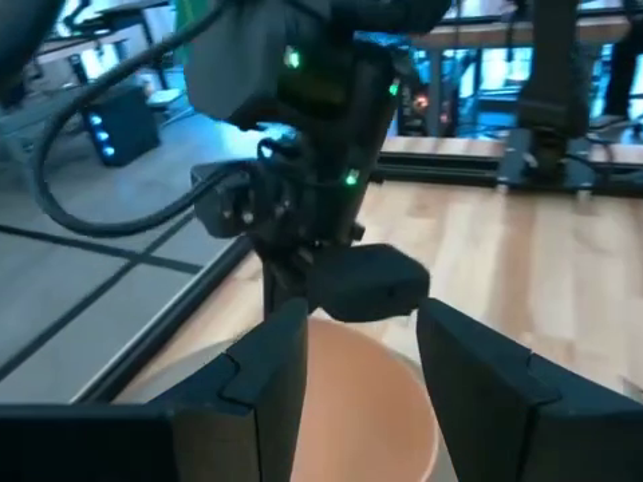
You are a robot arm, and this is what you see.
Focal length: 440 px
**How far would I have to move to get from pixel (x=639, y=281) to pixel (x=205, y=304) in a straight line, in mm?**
Just about 496 mm.

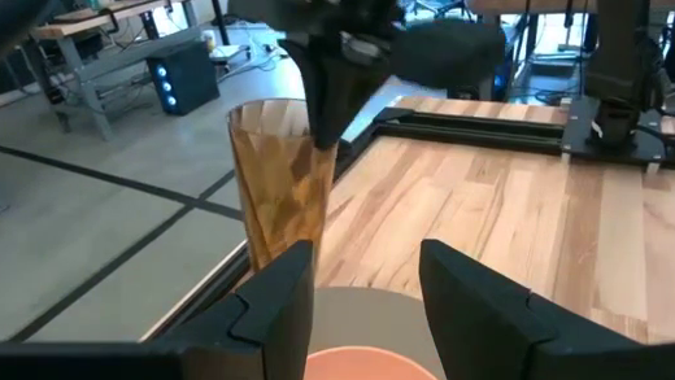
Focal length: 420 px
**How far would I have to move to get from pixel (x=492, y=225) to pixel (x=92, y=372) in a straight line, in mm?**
Just about 543 mm.

